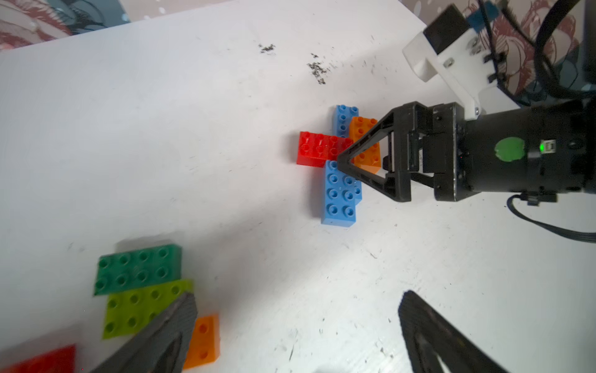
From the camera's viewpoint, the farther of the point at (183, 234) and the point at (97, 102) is the point at (97, 102).
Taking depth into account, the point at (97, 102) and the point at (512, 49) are 68.8 centimeters apart.
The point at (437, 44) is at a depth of 17.1 centimeters.
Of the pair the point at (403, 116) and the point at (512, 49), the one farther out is the point at (512, 49).
